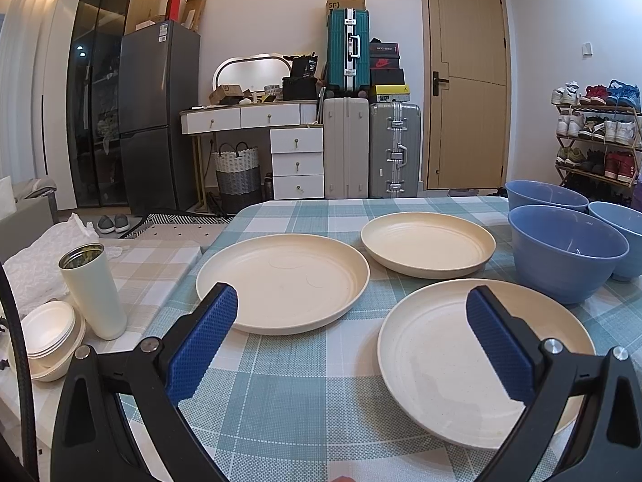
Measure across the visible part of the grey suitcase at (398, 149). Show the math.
Physical size ≈ 43.1 cm
Edges: (369, 149), (419, 150)
Size in the image = √((419 - 369)² + (150 - 149)²) = 50 px
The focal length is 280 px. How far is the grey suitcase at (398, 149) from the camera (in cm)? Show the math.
Depth = focal length × physical size / size in the image = 280 × 43.1 / 50 = 241.4 cm
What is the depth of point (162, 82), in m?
1.77
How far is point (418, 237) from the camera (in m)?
0.52
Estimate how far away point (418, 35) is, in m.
2.53
